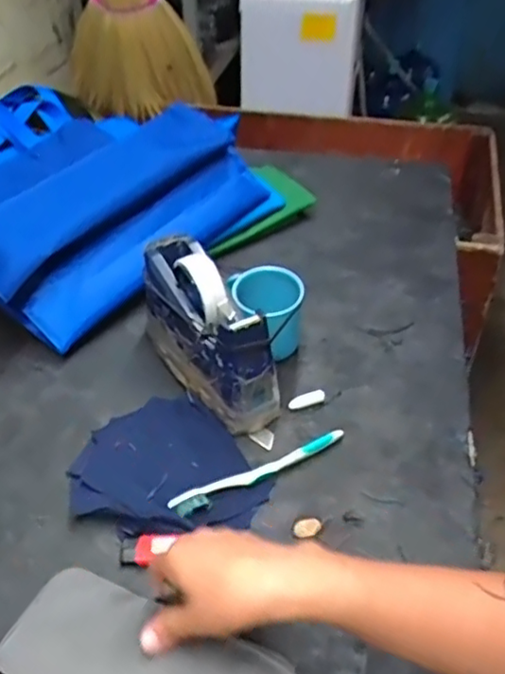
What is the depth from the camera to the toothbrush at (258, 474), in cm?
56.8
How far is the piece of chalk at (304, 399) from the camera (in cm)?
63.5
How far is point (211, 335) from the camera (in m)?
0.607
